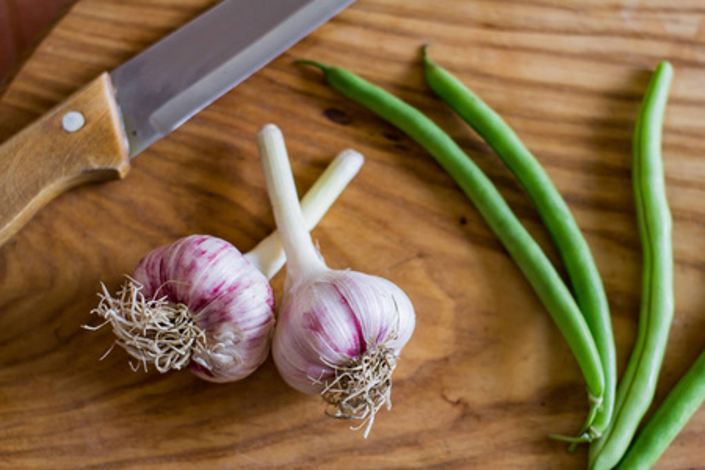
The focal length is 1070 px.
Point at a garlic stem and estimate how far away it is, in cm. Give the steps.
Position in the image: (287, 207)
Endpoints: (265, 126), (306, 279)
Size in the image = √((306 - 265)² + (279 - 126)²) = 158 px
Real size ≈ 5.2 cm
Depth = focal length × real size / size in the image = 1070 × 5.2 / 158 = 35.2 cm
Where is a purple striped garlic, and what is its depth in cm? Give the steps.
Position in the image: (331, 312)
Endpoints: (262, 130), (368, 431)
Size in the image = √((368 - 262)² + (431 - 130)²) = 319 px
Real size ≈ 9.6 cm
Depth = focal length × real size / size in the image = 1070 × 9.6 / 319 = 32.2 cm
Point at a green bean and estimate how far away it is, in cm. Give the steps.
Position in the image: (552, 220)
Endpoints: (423, 50), (611, 414)
Size in the image = √((611 - 423)² + (414 - 50)²) = 410 px
Real size ≈ 13.8 cm
Depth = focal length × real size / size in the image = 1070 × 13.8 / 410 = 36.0 cm
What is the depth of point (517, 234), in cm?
35.5
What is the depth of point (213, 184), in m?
0.364
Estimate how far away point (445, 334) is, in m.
0.358
